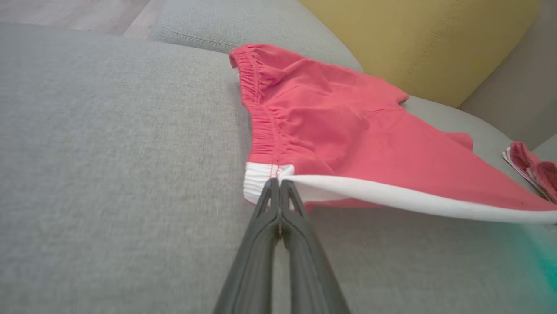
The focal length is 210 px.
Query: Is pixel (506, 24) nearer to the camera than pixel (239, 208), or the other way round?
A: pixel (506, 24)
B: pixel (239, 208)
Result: B
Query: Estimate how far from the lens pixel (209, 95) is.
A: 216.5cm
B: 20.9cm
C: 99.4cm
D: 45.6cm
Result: B
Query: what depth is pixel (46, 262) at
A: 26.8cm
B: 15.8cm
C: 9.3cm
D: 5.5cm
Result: C
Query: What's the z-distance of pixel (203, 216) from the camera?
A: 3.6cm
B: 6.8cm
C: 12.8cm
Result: C
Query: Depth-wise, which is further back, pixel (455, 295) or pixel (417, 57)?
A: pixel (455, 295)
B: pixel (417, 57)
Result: B
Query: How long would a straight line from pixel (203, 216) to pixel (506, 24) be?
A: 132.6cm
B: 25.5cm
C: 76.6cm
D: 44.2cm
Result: C
